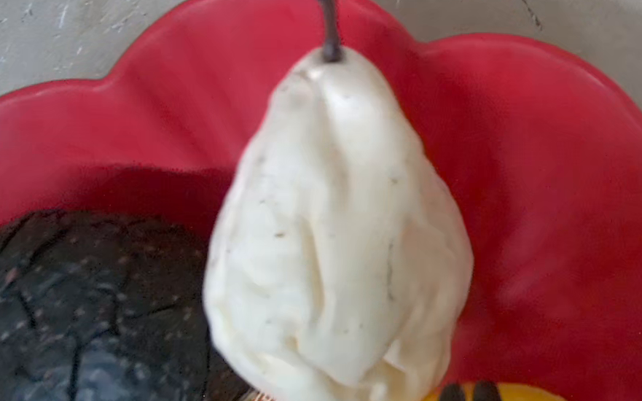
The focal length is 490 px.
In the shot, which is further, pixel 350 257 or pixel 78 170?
pixel 78 170

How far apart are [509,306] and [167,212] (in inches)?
4.51

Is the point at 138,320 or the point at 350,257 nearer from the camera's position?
the point at 350,257

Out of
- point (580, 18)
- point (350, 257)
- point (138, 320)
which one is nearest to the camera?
point (350, 257)

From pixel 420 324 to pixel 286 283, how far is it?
33 mm

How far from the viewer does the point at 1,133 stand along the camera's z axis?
16.3 centimetres

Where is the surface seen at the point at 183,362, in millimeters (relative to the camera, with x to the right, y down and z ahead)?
(-31, 36, 141)

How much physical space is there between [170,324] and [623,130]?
0.123 metres

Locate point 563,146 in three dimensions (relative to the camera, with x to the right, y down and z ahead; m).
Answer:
(0.067, -0.013, 0.125)

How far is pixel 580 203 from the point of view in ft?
0.420

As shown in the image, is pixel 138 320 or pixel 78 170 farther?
pixel 78 170

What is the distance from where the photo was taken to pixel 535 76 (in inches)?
4.75

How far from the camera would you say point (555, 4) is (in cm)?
16.8

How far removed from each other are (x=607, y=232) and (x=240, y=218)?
0.094 meters

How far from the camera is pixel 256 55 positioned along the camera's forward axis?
0.483 feet

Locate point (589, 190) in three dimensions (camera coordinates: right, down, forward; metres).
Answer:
(0.074, -0.002, 0.124)

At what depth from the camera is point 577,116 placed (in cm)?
11.9

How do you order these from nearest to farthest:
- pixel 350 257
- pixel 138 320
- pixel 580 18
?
1. pixel 350 257
2. pixel 138 320
3. pixel 580 18

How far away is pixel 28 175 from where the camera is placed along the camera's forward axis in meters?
0.168

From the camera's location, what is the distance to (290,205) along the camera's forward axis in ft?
0.367

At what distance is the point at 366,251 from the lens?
0.112 meters

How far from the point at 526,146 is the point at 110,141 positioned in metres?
0.121

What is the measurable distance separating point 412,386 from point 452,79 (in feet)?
0.246
